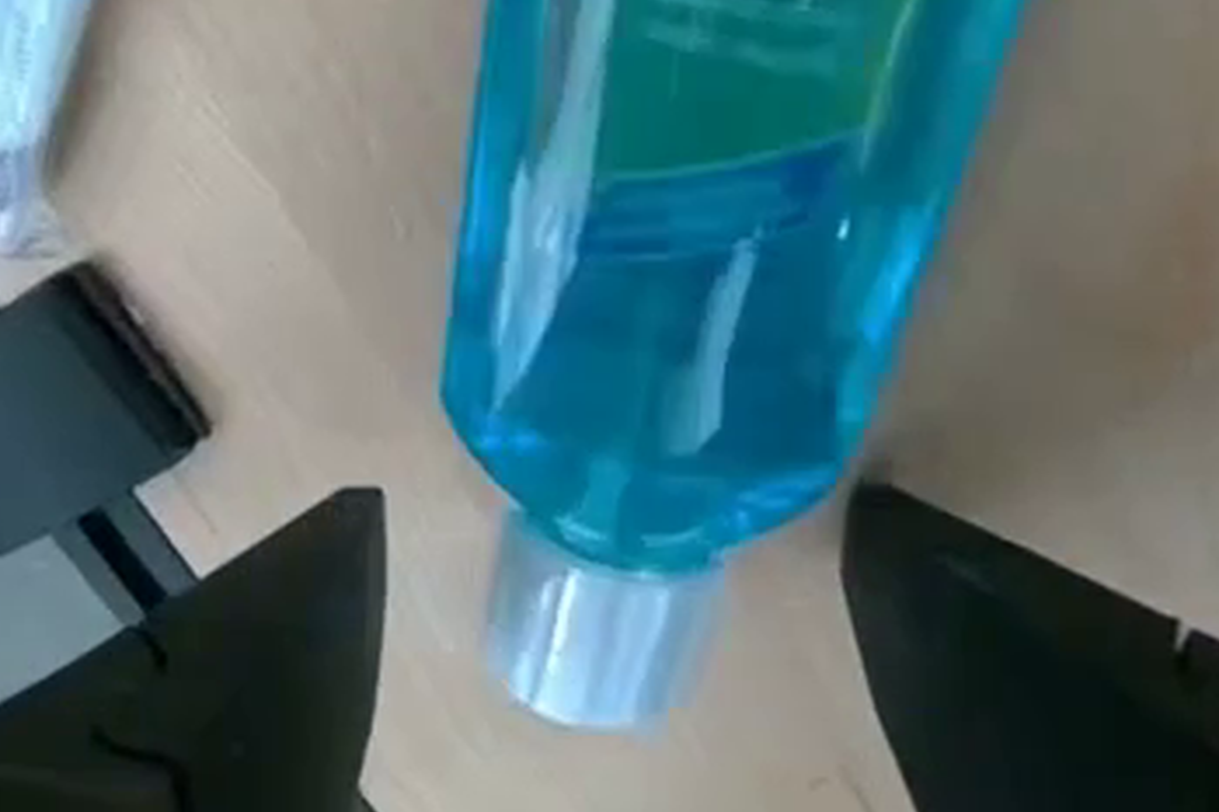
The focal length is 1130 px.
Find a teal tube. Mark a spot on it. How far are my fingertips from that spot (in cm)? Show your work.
Where the fingertips would meet: pixel (615, 527), depth: about 10.9 cm
Teal tube: pixel (761, 158), depth: about 7.8 cm
Ahead = object depth - fingertip depth = 7.8 - 10.9 = -3.1 cm
Right of the fingertips: about 0.7 cm
Down from the fingertips: about -3.1 cm
Distance = sqrt(ahead^2 + right^2 + down^2) = sqrt((-3.1)^2 + 0.7^2 + (-3.1)^2) = 4.4 cm
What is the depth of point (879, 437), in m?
0.10
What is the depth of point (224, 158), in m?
0.11
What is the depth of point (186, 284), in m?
0.12
